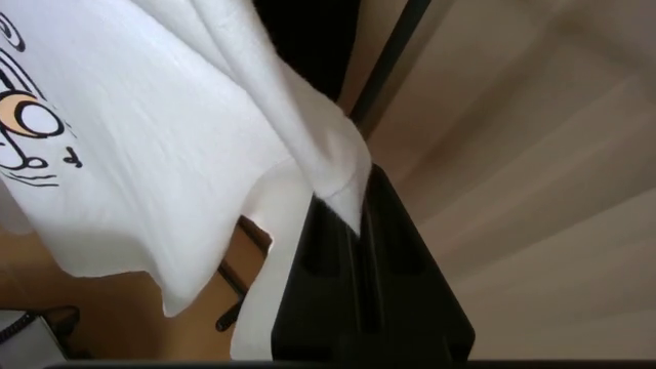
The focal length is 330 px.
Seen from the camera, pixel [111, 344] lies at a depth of 36.0 inches.
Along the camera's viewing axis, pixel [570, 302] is 25.8 inches out.
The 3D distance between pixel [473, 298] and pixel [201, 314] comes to 31.5 inches.
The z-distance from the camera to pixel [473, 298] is 34.2 inches.
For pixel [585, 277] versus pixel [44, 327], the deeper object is pixel [44, 327].
